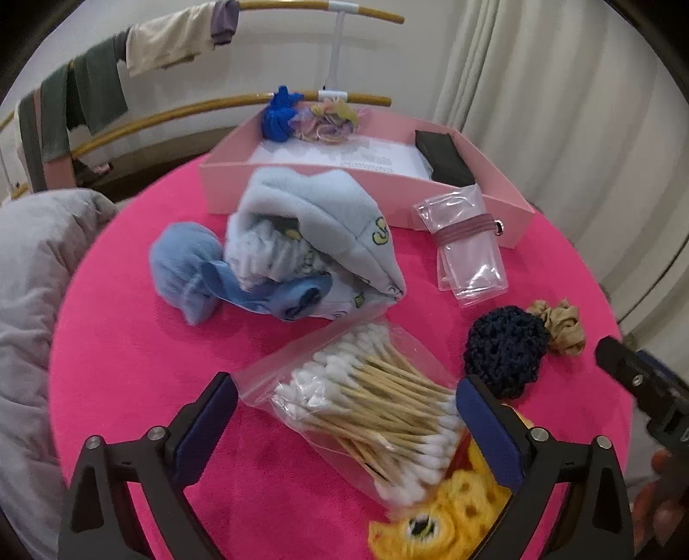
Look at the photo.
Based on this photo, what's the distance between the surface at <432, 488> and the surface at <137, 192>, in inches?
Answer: 55.0 inches
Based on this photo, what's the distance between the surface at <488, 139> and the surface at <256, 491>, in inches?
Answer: 56.1 inches
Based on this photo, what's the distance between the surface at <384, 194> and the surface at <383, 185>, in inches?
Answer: 0.3 inches
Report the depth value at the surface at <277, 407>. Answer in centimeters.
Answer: 10.6 centimeters
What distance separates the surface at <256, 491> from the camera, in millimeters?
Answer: 93 millimeters
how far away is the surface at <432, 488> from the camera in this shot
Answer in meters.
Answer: 0.089 meters
